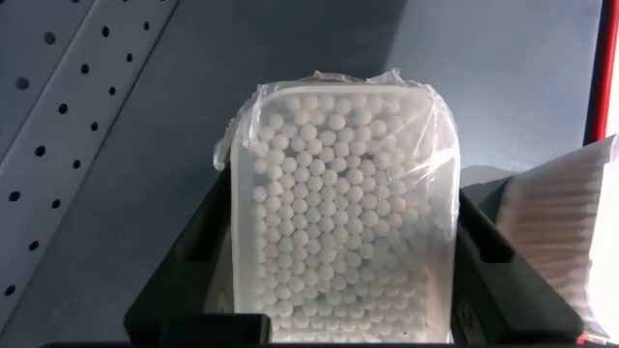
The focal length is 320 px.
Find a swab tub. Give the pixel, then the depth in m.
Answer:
(343, 214), 0.105 m

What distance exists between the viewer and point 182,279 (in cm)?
8.3

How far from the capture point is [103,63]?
0.19 meters

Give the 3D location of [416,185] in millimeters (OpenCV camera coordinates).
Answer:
(36, 2, 103)

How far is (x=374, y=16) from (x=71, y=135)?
0.704 ft

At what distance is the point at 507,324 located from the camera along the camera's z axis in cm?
7.3

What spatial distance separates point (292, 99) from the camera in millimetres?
103

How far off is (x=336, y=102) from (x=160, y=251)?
0.15 metres

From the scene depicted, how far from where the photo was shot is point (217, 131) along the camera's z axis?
8.23 inches

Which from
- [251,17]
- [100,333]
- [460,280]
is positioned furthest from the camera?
[251,17]

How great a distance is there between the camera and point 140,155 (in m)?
0.21

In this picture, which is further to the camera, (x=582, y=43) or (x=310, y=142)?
(x=582, y=43)

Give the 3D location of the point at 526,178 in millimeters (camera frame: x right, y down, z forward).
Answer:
(122, 0, 173)

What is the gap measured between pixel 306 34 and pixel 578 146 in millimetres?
196

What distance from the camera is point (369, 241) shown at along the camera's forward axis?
10.6 centimetres

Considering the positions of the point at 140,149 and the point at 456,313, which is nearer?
the point at 456,313

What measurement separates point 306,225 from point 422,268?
0.138 feet

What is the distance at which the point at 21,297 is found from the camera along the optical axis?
18.3 centimetres
